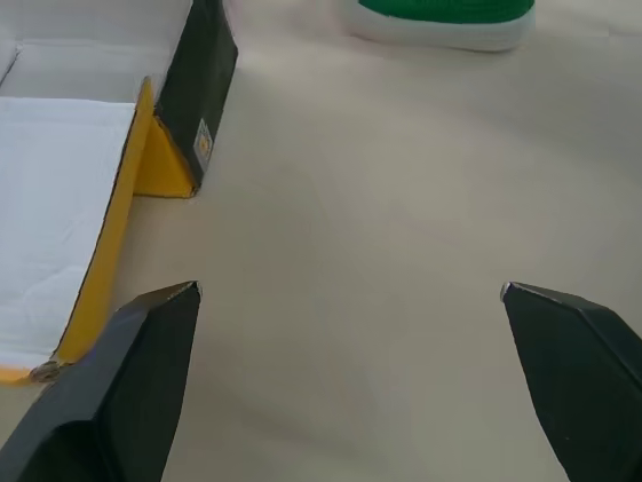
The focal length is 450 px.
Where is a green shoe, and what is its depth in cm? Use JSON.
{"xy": [482, 25], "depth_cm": 31.5}
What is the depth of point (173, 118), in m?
0.242
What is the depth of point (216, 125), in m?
0.298
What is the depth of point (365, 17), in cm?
33.0
